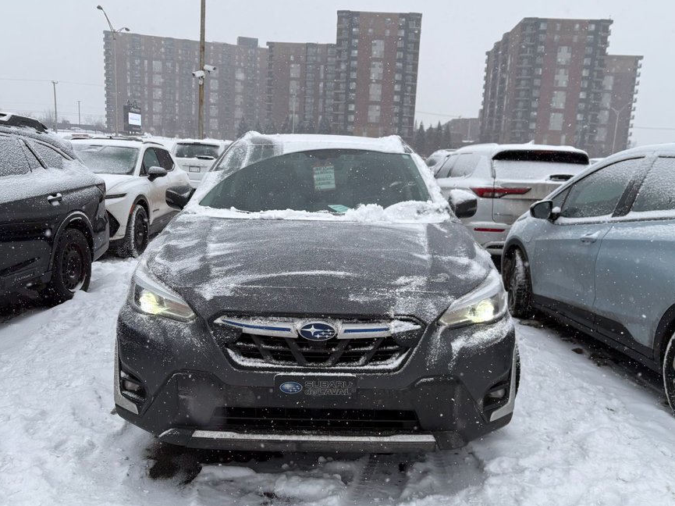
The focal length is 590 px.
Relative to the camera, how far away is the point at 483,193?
755 centimetres

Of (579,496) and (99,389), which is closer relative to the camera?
(579,496)

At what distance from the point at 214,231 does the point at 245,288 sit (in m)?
0.79

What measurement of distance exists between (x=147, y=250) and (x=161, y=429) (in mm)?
1002

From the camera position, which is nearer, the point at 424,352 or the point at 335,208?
the point at 424,352

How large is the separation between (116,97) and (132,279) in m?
53.2

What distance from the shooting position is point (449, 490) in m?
2.71

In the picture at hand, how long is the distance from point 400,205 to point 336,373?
5.20ft

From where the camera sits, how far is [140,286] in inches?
110

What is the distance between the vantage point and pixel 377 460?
9.73 ft

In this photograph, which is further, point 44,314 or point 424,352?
point 44,314

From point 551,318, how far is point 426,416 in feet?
12.9

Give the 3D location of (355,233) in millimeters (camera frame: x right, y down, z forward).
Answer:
(100, -110, 3258)

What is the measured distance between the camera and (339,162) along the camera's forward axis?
4106 millimetres

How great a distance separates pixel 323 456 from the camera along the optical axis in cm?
297

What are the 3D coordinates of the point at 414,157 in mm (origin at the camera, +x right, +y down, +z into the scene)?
(581, -718, 4428)

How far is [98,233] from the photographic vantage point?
6261 mm

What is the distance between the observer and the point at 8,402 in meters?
3.47

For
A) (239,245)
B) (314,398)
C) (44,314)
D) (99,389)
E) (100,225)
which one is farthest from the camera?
(100,225)

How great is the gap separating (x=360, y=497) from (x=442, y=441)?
0.48m

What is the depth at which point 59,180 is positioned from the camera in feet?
18.5

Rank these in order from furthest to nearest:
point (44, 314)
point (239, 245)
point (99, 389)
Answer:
point (44, 314)
point (99, 389)
point (239, 245)

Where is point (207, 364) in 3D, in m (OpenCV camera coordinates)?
(-0.54, 0.47, 2.45)
